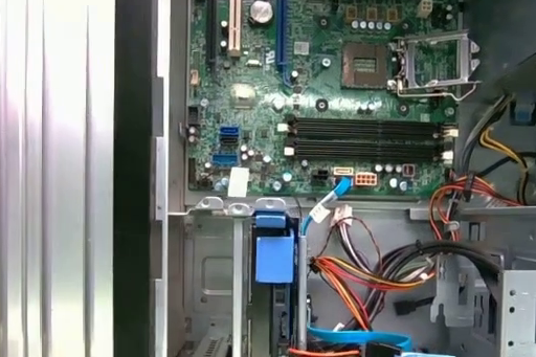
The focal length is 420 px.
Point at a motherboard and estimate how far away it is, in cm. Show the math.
Location: (327, 76)
Opposite edges: (187, 80), (464, 85)
Span in the image = √((464 − 187)² + (85 − 80)²) = 277 px
Actual span ≈ 24.6 cm
Depth = focal length × actual span / span in the image = 420 × 24.6 / 277 = 37.3 cm
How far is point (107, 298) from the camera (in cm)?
39.2
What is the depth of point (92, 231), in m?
0.388
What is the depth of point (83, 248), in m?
0.388
